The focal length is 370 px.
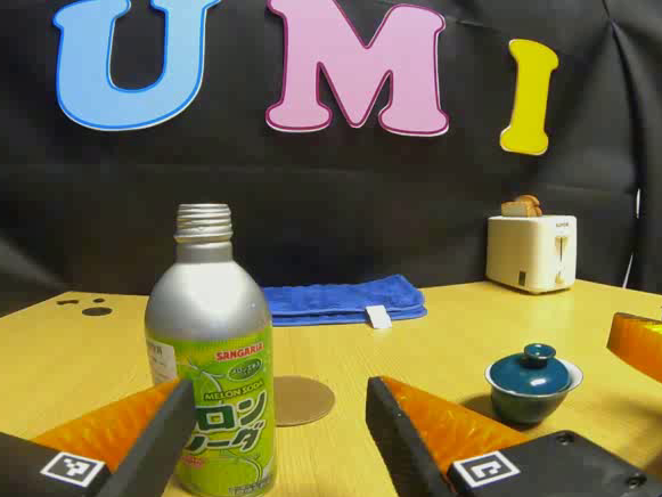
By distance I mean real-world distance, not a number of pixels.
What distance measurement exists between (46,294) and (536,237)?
2.950 feet

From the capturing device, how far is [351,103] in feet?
1.854

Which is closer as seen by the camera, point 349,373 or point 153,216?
point 349,373

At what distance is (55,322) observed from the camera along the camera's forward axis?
447 mm

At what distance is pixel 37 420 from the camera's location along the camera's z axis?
0.204 meters

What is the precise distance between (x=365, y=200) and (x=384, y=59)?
0.927 ft

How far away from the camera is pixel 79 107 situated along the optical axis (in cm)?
46.8

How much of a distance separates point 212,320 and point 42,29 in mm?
737

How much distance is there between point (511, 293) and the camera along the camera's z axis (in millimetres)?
601

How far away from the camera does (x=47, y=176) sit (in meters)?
0.489

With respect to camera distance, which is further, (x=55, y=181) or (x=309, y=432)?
(x=55, y=181)

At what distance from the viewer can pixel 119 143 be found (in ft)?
1.665

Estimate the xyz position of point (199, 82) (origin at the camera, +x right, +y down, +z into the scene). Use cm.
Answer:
(-20.6, -30.0, 50.7)

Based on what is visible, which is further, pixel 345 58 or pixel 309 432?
pixel 345 58

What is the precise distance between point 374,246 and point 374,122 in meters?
0.243

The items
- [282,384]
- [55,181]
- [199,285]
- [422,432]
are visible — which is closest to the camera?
[422,432]

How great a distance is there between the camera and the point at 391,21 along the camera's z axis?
53.5cm

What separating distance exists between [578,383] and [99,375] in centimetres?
43.4

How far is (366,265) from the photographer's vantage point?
2.138ft

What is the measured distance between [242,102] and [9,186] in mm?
472

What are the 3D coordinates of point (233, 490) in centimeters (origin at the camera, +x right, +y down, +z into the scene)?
(-5.0, 16.3, 16.4)

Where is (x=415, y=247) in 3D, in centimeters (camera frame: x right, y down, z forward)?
(15.4, 0.1, 66.3)

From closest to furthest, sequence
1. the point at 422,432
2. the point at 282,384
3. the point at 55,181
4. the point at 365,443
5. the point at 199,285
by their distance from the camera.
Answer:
the point at 422,432, the point at 199,285, the point at 365,443, the point at 282,384, the point at 55,181
